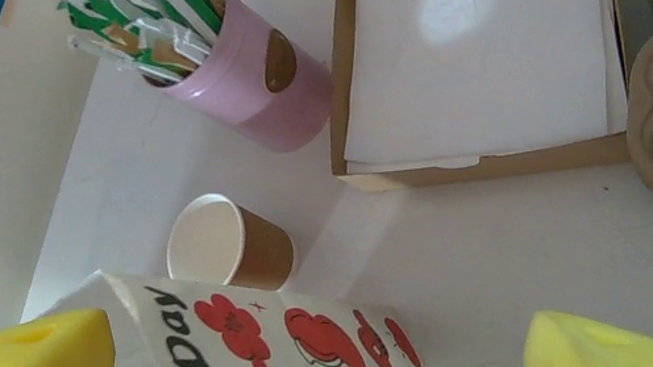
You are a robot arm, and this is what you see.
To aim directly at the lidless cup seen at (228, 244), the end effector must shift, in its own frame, down.
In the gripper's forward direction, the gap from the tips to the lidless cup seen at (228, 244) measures 28.4 cm.
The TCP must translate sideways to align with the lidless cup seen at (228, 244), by 7.5 cm to the left.
